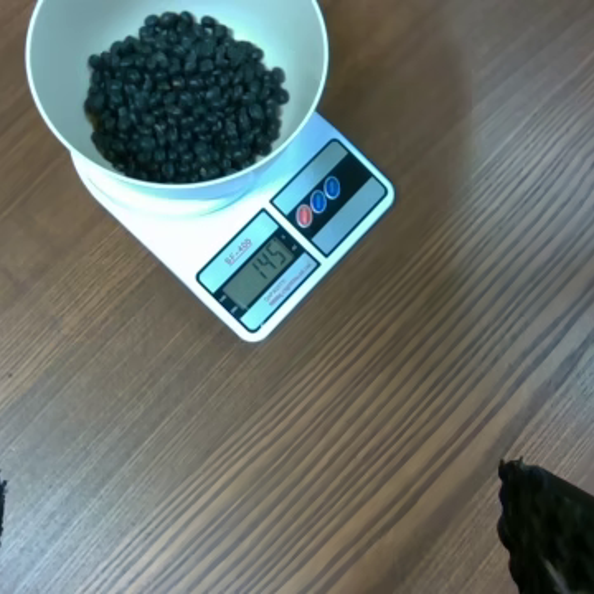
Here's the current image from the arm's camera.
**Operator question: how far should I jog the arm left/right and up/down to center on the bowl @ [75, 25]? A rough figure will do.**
11 centimetres left; 8 centimetres up

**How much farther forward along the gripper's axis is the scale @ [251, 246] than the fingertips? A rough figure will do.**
27 centimetres

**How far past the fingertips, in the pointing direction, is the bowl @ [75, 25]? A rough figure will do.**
29 centimetres

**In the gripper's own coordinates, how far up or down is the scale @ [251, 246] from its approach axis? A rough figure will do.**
6 centimetres down

